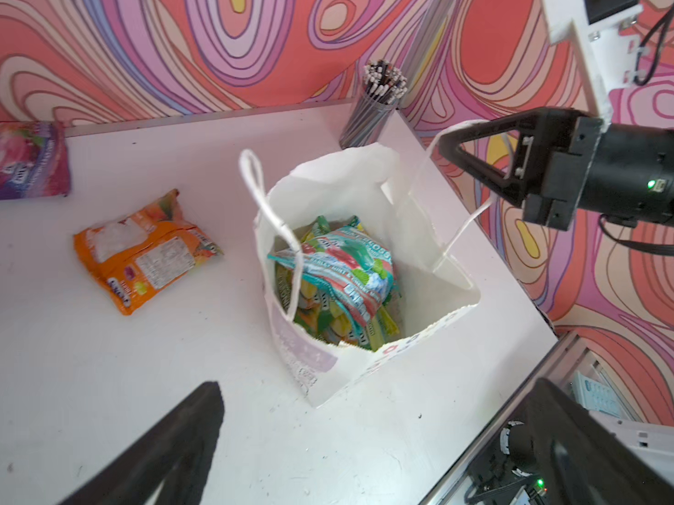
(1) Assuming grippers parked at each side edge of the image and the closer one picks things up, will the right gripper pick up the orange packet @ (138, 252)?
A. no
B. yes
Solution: A
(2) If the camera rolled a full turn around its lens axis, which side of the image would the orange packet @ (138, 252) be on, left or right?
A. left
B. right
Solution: A
